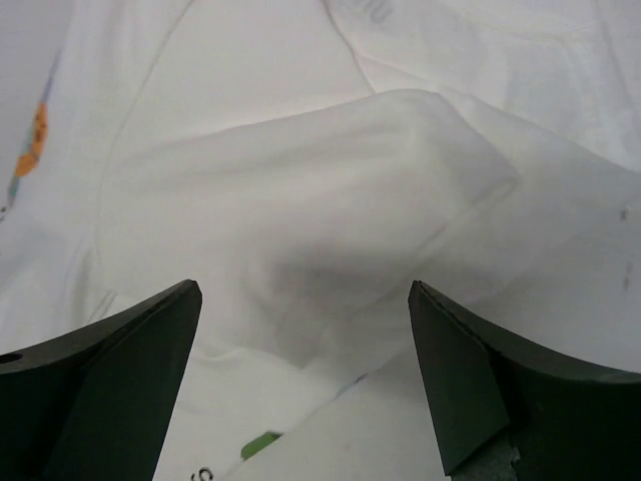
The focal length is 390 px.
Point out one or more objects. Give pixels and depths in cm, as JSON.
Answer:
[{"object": "folded sleeve", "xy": [331, 230], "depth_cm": 22.1}]

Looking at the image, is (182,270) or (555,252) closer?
(555,252)

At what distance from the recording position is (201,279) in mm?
259

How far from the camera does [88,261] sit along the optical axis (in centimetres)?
29.0

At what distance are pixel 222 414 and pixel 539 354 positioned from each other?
0.819 ft

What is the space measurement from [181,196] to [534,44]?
20.7 centimetres

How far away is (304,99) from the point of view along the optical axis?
0.687ft

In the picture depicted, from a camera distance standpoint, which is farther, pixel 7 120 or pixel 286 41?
pixel 7 120

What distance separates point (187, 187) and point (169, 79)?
0.065 metres

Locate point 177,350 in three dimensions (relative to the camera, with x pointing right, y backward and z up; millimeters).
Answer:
(-46, -127, -34)

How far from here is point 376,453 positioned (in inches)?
9.59

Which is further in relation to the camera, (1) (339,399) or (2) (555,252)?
(1) (339,399)

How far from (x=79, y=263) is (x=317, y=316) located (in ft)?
0.631

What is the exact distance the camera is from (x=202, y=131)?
0.234 meters

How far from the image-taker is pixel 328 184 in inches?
8.48

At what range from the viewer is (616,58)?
0.163m

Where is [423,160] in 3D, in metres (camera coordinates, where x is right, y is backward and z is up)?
(0.051, -0.196, 0.043)

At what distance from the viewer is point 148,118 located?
24.5 centimetres
